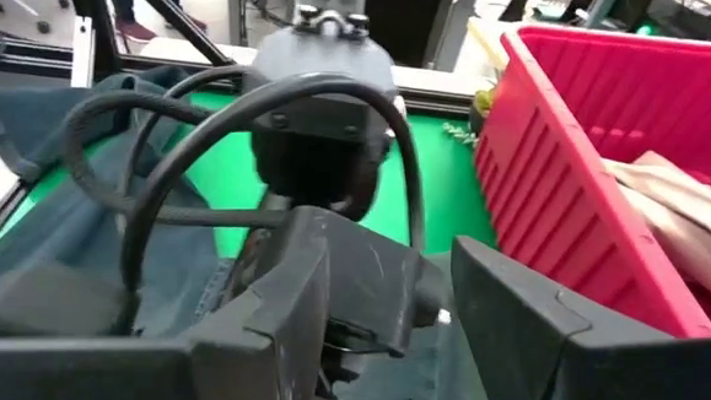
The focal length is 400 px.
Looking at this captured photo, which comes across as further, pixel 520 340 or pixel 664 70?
pixel 664 70

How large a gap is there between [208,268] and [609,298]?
1.195ft

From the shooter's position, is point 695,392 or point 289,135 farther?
point 289,135

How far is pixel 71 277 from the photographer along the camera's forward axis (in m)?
0.12

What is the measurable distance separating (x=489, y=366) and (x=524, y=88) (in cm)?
45.2

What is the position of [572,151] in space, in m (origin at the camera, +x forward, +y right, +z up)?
(0.331, 0.181, 0.040)

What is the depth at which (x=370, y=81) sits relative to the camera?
16.6 centimetres

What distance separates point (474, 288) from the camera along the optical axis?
9.1cm

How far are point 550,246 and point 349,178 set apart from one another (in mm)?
286

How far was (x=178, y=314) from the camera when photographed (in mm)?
371

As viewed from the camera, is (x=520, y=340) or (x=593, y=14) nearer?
(x=520, y=340)

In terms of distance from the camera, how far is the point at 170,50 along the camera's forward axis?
0.74 metres

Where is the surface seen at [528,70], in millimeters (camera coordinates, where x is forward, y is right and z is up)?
(416, 181, 136)

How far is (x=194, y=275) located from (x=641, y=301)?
384 millimetres

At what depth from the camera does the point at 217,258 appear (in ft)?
1.40

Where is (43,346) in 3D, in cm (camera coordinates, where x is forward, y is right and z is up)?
(3.5, -2.8, -1.3)

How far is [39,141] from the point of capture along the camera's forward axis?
48.9cm

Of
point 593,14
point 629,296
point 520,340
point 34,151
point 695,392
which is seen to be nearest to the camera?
point 695,392

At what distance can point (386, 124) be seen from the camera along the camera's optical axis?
0.18 m

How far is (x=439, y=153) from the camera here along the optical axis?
0.66 m

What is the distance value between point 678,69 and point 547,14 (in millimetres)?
3531

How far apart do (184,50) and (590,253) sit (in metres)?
0.74

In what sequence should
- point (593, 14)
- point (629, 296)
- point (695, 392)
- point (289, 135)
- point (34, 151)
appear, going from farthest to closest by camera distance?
point (593, 14) > point (34, 151) > point (629, 296) > point (289, 135) > point (695, 392)
